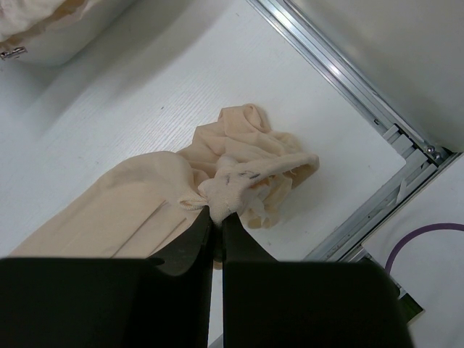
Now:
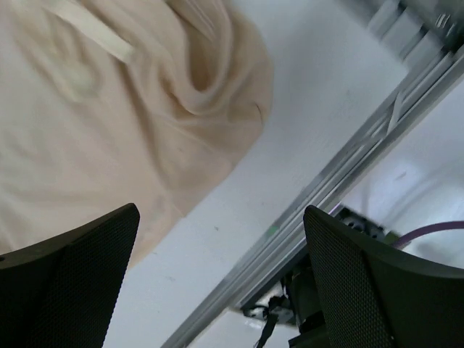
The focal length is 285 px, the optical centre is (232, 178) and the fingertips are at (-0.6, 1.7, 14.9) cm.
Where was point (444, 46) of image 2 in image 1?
[428, 159]
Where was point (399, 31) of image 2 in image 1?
[400, 142]
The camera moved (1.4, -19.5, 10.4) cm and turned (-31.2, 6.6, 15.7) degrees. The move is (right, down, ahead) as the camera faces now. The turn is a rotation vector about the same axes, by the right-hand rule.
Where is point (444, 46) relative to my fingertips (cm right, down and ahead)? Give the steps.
Same point in image 1: (428, 159)
Lens distortion: small
Without the rotation = (428, 159) rotated by (31.2, -6.6, -15.7) degrees = (389, -76)
Disparity in y = -76 − 46 = -122 px
Pixels from centre = -76 − 178 = -254 px
Depth = (focal length × move down − pixels from centre × move ahead) / disparity = (285 × (-19.5) − (-254) × 10.4) / (-122) = (-5557.5 − (-2641.6)) / (-122) = -2915.9 / (-122) = 23.9 cm
Right of the camera ≈ 18.1 cm
Down from the camera ≈ -11.2 cm
Offset = (right, down, depth) − fingertips = (18.1, -11.2, 23.9) − (-0.6, 1.7, 14.9) = (18.7, -12.9, 9.0) cm
Between the fingers? no
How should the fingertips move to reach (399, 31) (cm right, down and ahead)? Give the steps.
Same point in image 1: (400, 142)
Lens distortion: small
Without the rotation = (400, 142) rotated by (31.2, -6.6, -15.7) degrees = (358, -94)
Disparity in y = -94 − 31 = -125 px
Pixels from centre = -94 − 178 = -272 px
Depth = (focal length × move down − pixels from centre × move ahead) / disparity = (285 × (-19.5) − (-272) × 10.4) / (-125) = (-5557.5 − (-2828.8)) / (-125) = -2728.7 / (-125) = 21.8 cm
Right of the camera ≈ 13.0 cm
Down from the camera ≈ -11.4 cm
Offset = (right, down, depth) − fingertips = (13.0, -11.4, 21.8) − (-0.6, 1.7, 14.9) = (13.6, -13.1, 6.9) cm
Between the fingers? no
